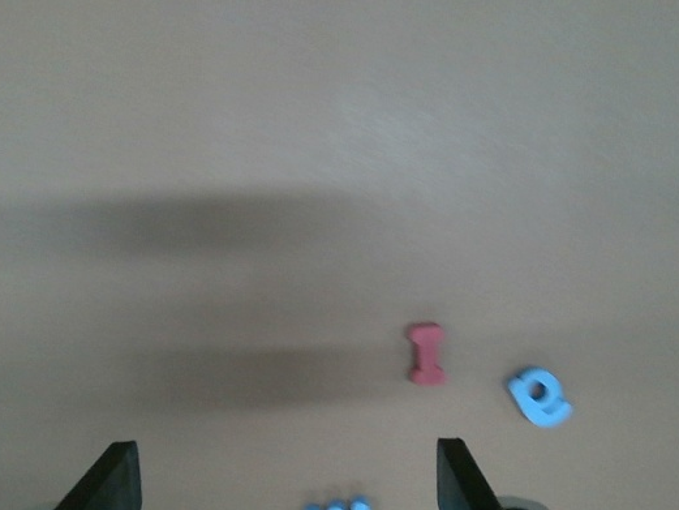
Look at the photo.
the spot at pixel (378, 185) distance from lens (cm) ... 25.5
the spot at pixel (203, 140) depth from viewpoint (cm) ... 24.6
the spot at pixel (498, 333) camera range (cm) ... 26.9
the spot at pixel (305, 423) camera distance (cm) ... 26.8
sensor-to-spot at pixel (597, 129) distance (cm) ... 25.8
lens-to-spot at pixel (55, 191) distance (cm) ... 24.4
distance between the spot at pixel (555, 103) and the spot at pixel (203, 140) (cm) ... 17.6
